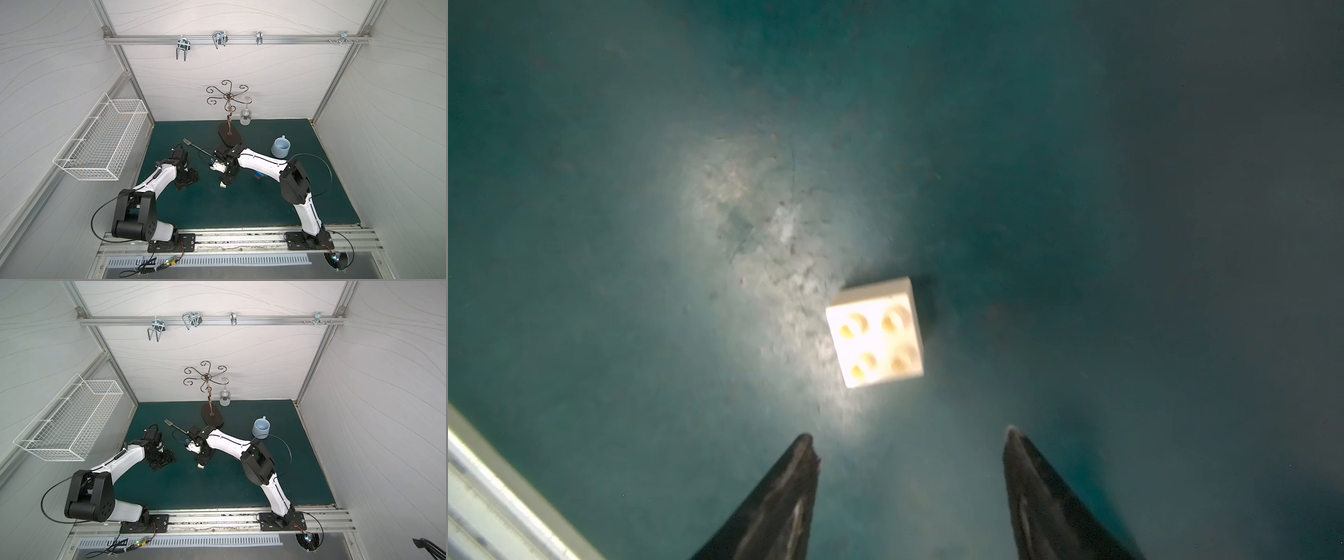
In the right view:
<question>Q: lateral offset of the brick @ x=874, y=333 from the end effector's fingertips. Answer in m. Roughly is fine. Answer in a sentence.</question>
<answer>The left/right displacement of the brick @ x=874, y=333 relative to the tool tip is 0.01 m left.</answer>
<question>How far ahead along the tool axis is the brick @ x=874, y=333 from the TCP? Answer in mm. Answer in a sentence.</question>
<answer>Along the tool axis, the brick @ x=874, y=333 sits beyond the tool tip by 39 mm.</answer>
